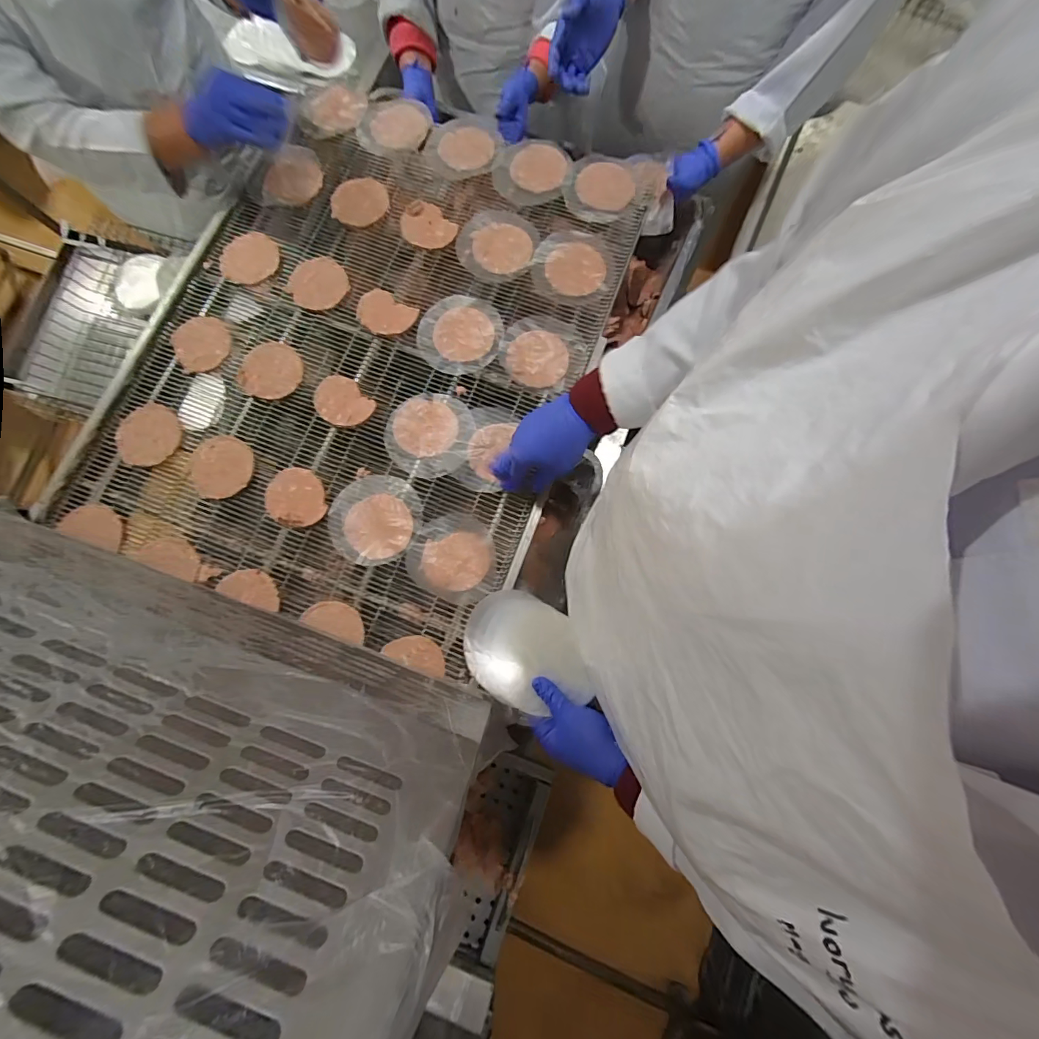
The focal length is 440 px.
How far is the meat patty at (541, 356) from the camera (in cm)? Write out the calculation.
Edge pixels: (504, 358), (569, 358)
Real size ~ 9.2 cm
Apparent size = 569 - 504 = 65 px
Depth = focal length * real size / apparent size = 440 * 9.2 / 65 = 62.3 cm
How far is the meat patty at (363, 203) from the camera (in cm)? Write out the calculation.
Edge pixels: (330, 203), (390, 203)
Real size ~ 9.3 cm
Apparent size = 390 - 330 = 60 px
Depth = focal length * real size / apparent size = 440 * 9.3 / 60 = 68.2 cm
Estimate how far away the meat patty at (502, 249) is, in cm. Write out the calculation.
Edge pixels: (470, 249), (534, 249)
Real size ~ 9.5 cm
Apparent size = 534 - 470 = 64 px
Depth = focal length * real size / apparent size = 440 * 9.5 / 64 = 65.3 cm
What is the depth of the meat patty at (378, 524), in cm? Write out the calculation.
Edge pixels: (342, 528), (414, 528)
Real size ~ 9.5 cm
Apparent size = 414 - 342 = 72 px
Depth = focal length * real size / apparent size = 440 * 9.5 / 72 = 58.1 cm
